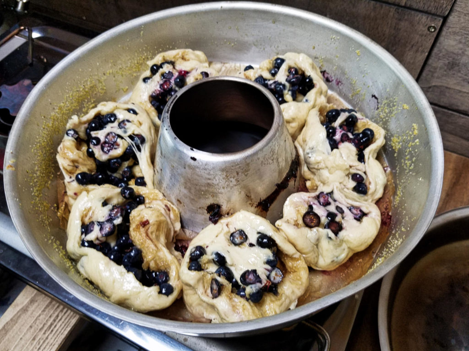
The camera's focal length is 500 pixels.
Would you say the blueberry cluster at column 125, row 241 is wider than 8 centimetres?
No.
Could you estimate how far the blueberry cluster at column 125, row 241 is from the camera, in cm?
35.8
